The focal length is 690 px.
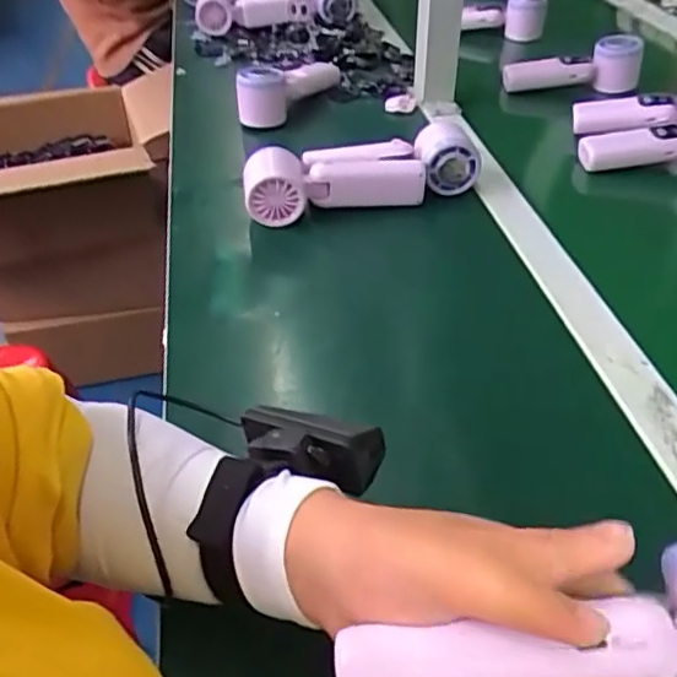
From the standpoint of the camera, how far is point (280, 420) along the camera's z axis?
0.34 meters

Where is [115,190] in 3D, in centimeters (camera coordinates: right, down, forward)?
(-42.3, -28.1, 130.7)

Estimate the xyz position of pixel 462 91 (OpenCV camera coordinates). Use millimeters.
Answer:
(197, -390, 1087)

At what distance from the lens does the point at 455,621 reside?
0.22m

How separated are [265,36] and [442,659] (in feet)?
3.29

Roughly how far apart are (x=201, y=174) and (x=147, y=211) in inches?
15.86

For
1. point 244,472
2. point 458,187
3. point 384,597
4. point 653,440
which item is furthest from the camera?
point 458,187

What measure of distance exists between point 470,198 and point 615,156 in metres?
0.17

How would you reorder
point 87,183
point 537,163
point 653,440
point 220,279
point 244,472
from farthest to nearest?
point 87,183
point 537,163
point 220,279
point 653,440
point 244,472

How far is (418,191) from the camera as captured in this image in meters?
0.66

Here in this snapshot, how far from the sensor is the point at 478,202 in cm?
66.5

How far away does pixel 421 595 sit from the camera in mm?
218

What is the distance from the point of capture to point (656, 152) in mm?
700

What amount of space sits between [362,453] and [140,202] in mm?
1090

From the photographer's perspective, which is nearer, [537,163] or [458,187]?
[458,187]

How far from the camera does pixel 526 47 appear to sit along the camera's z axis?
1067 mm

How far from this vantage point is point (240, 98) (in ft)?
2.61

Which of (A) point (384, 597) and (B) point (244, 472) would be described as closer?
(A) point (384, 597)

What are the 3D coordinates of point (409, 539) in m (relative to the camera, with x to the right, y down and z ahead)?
(0.024, 0.069, 0.236)

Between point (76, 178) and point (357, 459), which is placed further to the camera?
point (76, 178)

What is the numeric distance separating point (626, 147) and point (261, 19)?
2.126 ft

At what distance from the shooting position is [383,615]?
0.23m

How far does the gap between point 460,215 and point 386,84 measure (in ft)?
1.01
